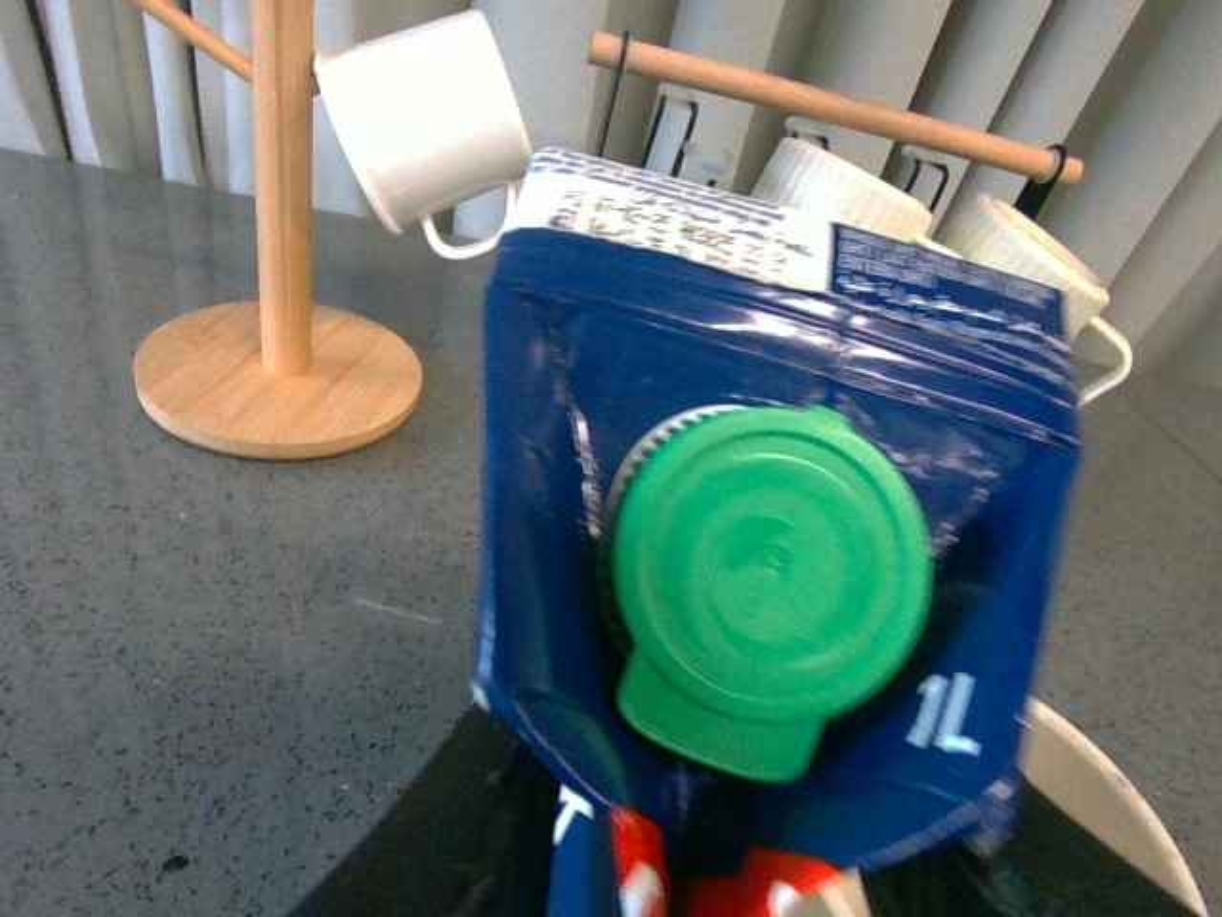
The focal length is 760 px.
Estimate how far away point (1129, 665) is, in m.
0.366
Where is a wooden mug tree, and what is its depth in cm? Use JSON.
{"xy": [283, 287], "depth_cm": 33.4}
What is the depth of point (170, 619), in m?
0.254
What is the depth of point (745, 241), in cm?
8.2
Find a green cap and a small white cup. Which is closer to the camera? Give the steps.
Green cap: pixel (768, 591), depth ≈ 7.0 cm
Small white cup: pixel (424, 125), depth ≈ 28.4 cm
Depths: 7.0 < 28.4
Answer: green cap
